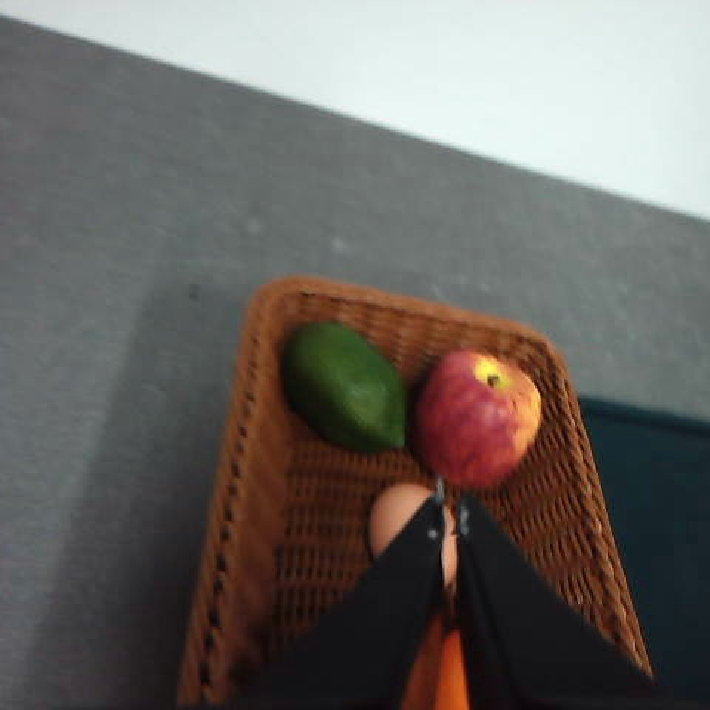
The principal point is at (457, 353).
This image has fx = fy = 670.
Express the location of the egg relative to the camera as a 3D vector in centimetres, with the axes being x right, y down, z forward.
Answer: [-2.8, 7.4, 33.6]
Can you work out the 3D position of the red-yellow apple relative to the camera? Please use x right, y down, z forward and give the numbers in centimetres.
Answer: [1.1, 2.8, 35.4]
